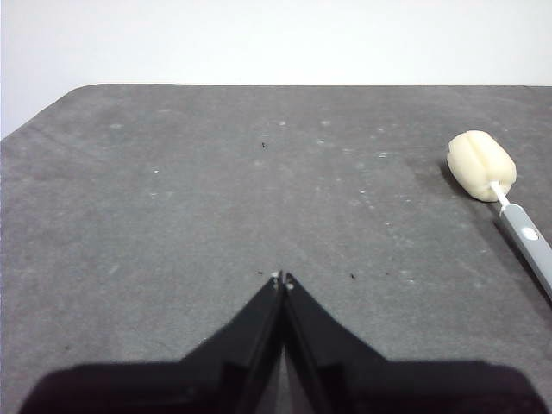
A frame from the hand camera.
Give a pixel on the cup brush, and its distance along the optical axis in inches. [496, 177], 14.8 inches
